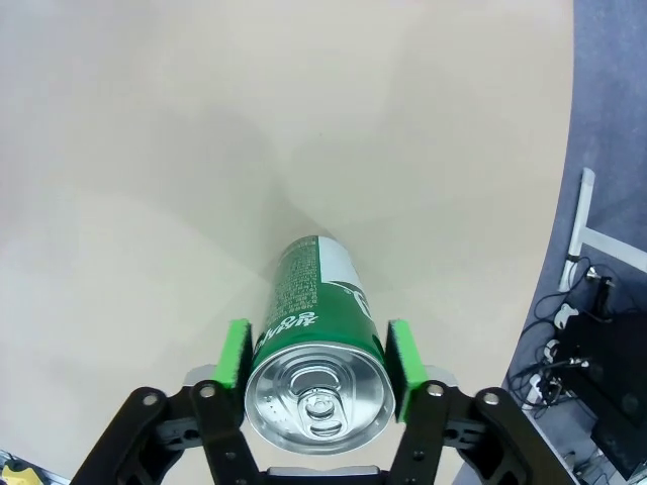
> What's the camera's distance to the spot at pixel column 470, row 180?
Depth: 0.238 m.
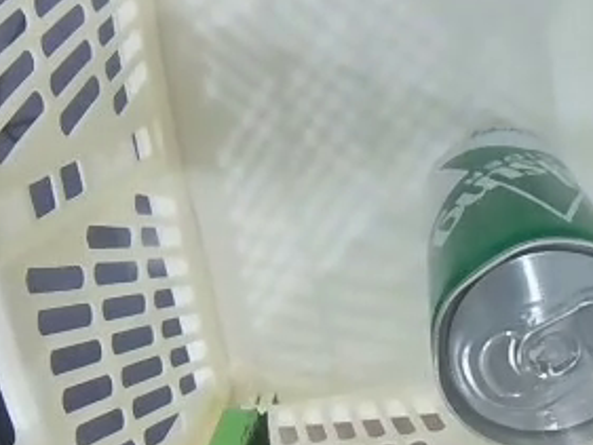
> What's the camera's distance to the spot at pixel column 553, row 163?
Depth: 0.230 m.
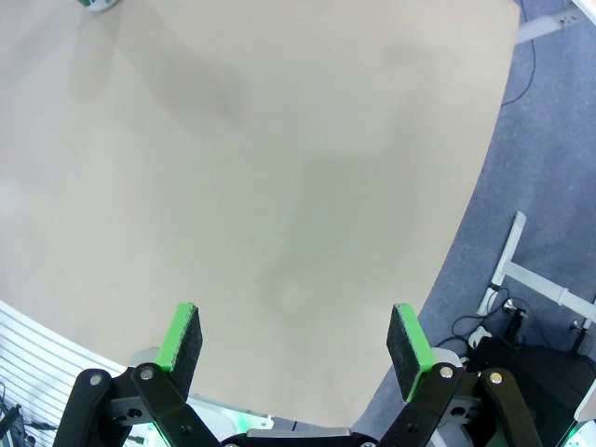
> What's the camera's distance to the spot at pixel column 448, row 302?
Depth: 1.340 m.
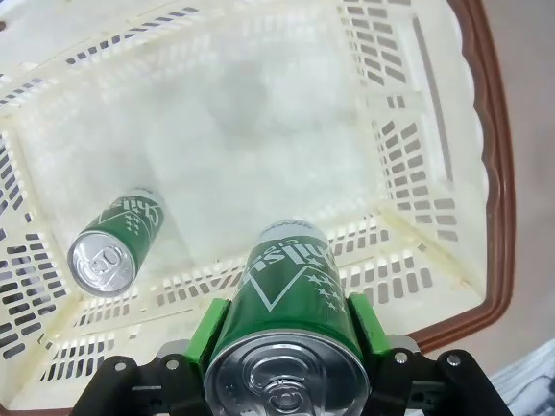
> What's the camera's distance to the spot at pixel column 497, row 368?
Depth: 0.471 m.
